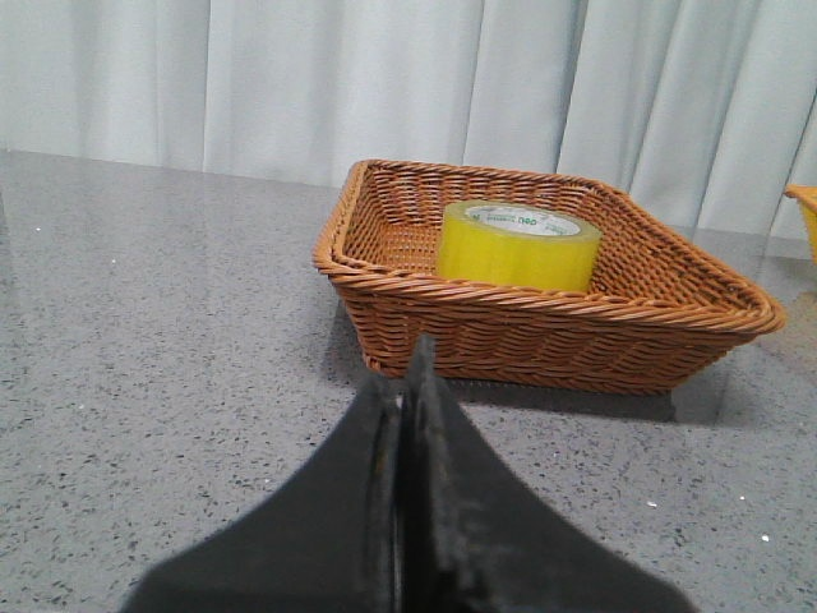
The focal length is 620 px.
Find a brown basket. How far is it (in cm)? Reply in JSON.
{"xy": [536, 332], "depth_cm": 31.0}
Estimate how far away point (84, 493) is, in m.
0.234
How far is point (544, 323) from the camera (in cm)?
30.3
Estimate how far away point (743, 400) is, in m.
0.363
